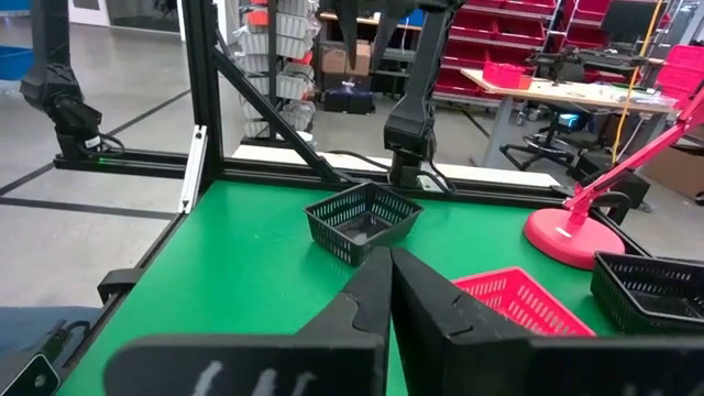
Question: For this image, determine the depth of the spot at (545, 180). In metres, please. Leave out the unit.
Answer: 0.77

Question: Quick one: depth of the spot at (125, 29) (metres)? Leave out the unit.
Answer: 5.34

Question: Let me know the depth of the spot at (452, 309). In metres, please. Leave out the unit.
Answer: 0.07

